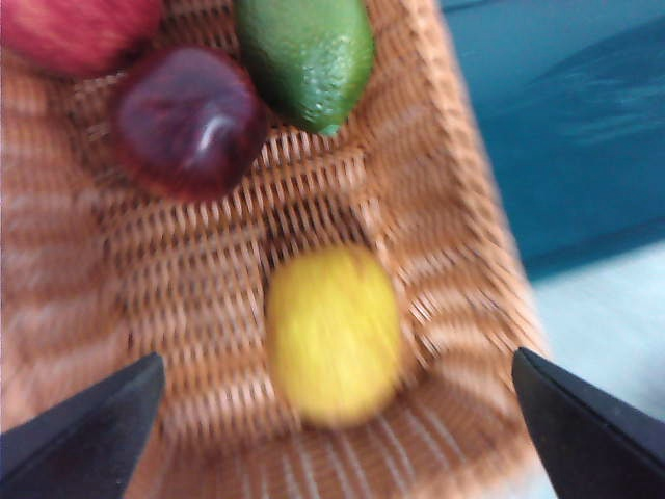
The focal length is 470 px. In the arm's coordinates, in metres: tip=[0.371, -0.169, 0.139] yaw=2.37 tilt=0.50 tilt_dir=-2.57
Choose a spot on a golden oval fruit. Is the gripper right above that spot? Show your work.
Golden oval fruit: at (335, 335)
Where the gripper would land: (326, 347)
Gap right in the image ≈ 0.004 m
Gap up in the image ≈ 0.005 m
Image right, in the arm's axes = (cos(yaw), sin(yaw)) = (cos(2.37), sin(2.37)) = (-0.717, 0.697)
Image up, in the arm's axes = (-sin(yaw), cos(yaw)) = (-0.697, -0.717)
Move = gap right * image right + gap up * image up = 0.004 * (-0.717, 0.697) + 0.005 * (-0.697, -0.717) = (-0.006, -0.001) m
New position = tip + move = (0.371, -0.169) + (-0.006, -0.001) = (0.365, -0.170) m
Length of the move = sqrt((-0.006)^2 + (-0.001)^2) = 0.006 m
Lined up (within 0.02 m)? 0.006 < 0.02, so yes
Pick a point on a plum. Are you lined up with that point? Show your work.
Plum: at (187, 119)
Where the gripper would land: (326, 347)
Gap right in the image ≈ -0.050 m
Gap up in the image ≈ 0.081 m
Image right, in the arm's axes = (cos(yaw), sin(yaw)) = (cos(2.37), sin(2.37)) = (-0.717, 0.697)
Image up, in the arm's axes = (-sin(yaw), cos(yaw)) = (-0.697, -0.717)
Move = gap right * image right + gap up * image up = -0.050 * (-0.717, 0.697) + 0.081 * (-0.697, -0.717) = (-0.021, -0.093) m
New position = tip + move = (0.371, -0.169) + (-0.021, -0.093) = (0.350, -0.262) m
Length of the move = sqrt((-0.021)^2 + (-0.093)^2) = 0.095 m
Lined up (within 0.02 m)? 0.095 >= 0.02, so no
